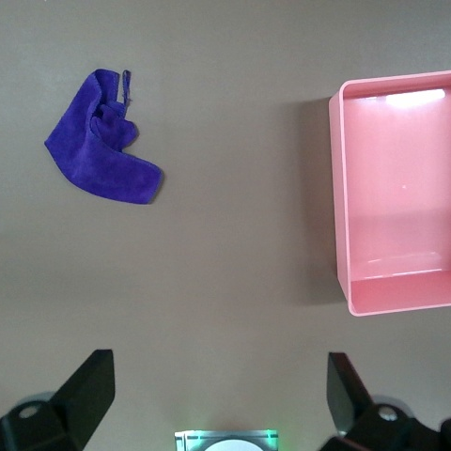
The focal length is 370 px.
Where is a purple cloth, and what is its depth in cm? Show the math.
Location: (90, 136)
Endpoints: (80, 88), (117, 200)
Size in pixels = sqrt((117 - 80)^2 + (200 - 88)^2) = 118 px
Real size ≈ 17.1 cm
Distance from the camera = focal length * real size / size in pixels = 370 * 17.1 / 118 = 53.6 cm
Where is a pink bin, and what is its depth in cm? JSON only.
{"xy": [428, 146], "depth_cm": 56.0}
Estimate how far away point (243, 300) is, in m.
0.621
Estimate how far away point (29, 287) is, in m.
0.610
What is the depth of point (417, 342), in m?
0.644
